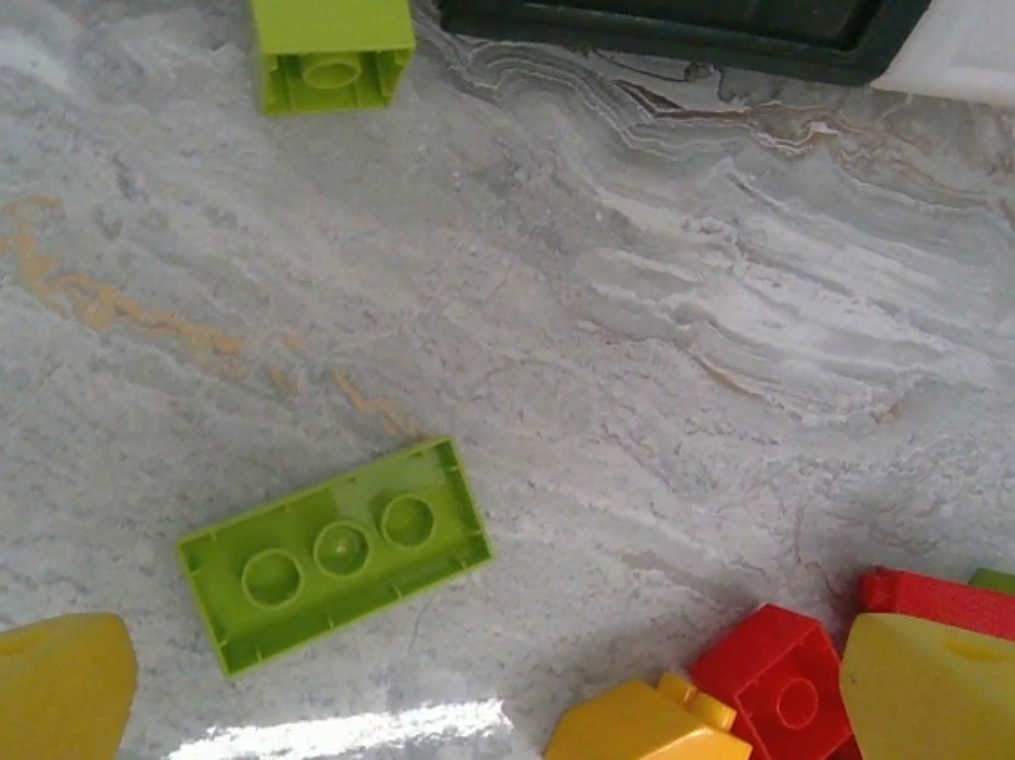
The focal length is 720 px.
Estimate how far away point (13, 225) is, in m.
0.15
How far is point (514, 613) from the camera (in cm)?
18.2
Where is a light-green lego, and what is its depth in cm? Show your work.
Location: (333, 19)
Edge pixels: (256, 34), (410, 23)
Apparent size = √((410 - 256)² + (34 - 23)²) = 154 px
Real size ≈ 3.1 cm
Distance from the camera = focal length × real size / apparent size = 720 × 3.1 / 154 = 14.5 cm
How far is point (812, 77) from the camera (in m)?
0.18
